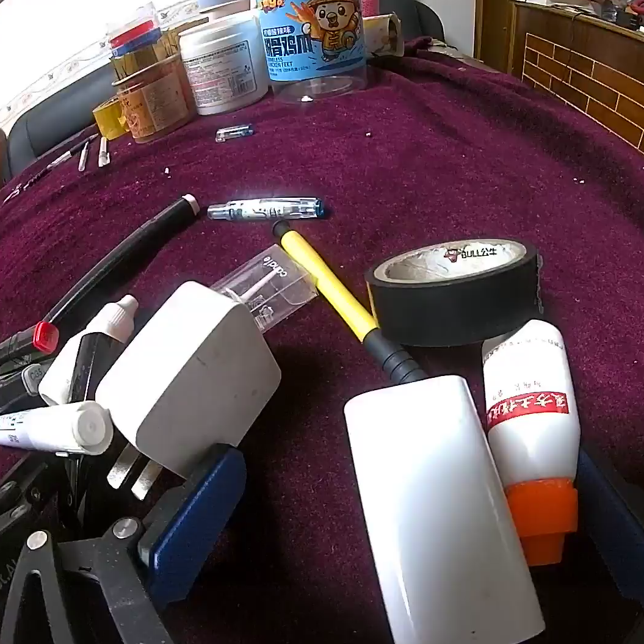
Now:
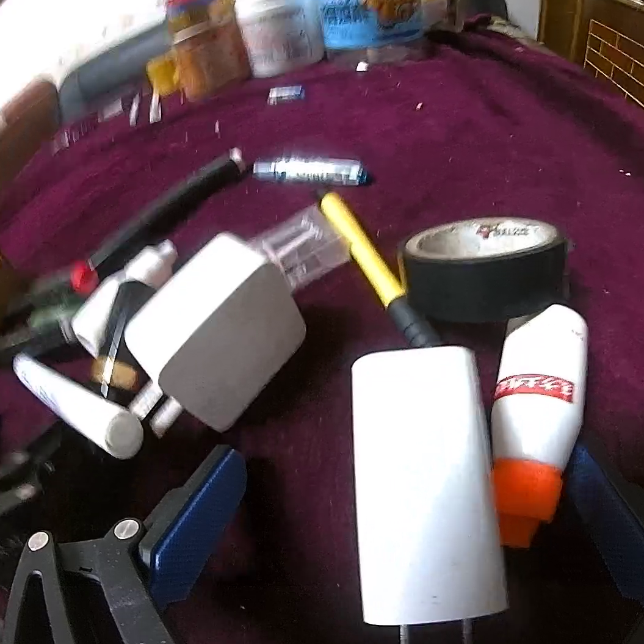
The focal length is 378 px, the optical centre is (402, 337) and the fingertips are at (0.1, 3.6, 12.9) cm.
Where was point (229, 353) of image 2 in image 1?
[206, 404]
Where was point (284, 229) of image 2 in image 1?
[246, 270]
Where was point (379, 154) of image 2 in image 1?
[333, 184]
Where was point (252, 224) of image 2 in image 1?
[212, 267]
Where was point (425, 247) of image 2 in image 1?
[392, 275]
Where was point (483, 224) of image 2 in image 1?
[449, 248]
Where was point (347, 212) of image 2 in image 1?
[308, 247]
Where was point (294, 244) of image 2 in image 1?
[258, 285]
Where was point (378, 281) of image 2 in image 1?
[349, 314]
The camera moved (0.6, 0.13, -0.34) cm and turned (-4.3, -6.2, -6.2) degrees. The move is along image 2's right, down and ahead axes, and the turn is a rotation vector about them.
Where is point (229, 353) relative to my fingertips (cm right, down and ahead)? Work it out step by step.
Same point in image 1: (206, 404)
Lens distortion: too large to triangulate
Depth by eye ≈ 10.0 cm
Right of the camera ≈ -4.9 cm
Down from the camera ≈ 0.5 cm
From the fingertips = (right, down, depth) - fingertips = (-4.9, 0.5, 10.0) - (0.1, 3.6, 12.9) = (-5.0, -3.1, -2.9) cm
If I closed now, would that point be between the fingertips? no
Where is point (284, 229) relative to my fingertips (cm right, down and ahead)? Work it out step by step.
Same point in image 1: (246, 270)
Lens distortion: too large to triangulate
Depth by eye ≈ 15.8 cm
Right of the camera ≈ -5.3 cm
Down from the camera ≈ -4.8 cm
From the fingertips = (right, down, depth) - fingertips = (-5.3, -4.8, 15.8) - (0.1, 3.6, 12.9) = (-5.4, -8.4, 2.9) cm
If I closed now, would that point be between the fingertips? no
